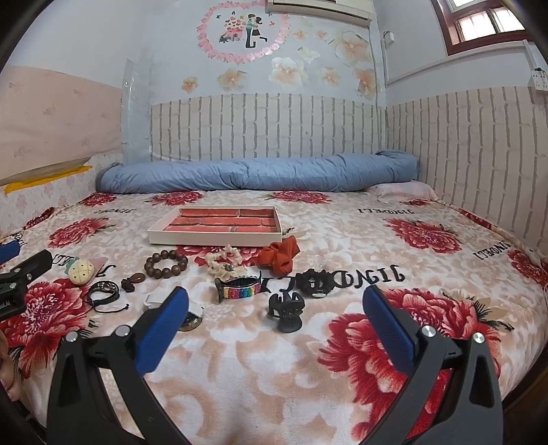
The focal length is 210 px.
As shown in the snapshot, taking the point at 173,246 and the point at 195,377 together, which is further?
the point at 173,246

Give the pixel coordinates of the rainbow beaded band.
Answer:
(239, 289)

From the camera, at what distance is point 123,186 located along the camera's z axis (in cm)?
100.8

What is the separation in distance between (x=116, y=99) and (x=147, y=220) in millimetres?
1263

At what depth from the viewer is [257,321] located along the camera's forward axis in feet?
0.835

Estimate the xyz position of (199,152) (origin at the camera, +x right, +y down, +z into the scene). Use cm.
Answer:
(-54.2, -52.5, 140.0)

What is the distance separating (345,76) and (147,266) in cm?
168.6

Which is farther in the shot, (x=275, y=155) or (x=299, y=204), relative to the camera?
(x=275, y=155)

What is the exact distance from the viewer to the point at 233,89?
1.259 m

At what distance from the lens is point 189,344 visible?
0.201 meters

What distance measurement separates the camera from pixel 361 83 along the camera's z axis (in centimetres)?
126.0

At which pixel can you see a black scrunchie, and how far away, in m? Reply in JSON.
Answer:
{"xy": [316, 282], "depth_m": 0.332}

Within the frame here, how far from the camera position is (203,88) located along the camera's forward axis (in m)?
1.236

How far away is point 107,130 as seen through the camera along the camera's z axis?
1.016m

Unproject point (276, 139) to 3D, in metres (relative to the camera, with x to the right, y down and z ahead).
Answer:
(0.016, -0.598, 1.407)

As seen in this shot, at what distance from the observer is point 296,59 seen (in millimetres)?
1194

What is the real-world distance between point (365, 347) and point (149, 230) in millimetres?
493

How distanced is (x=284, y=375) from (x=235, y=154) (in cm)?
144.1

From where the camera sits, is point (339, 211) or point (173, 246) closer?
point (173, 246)
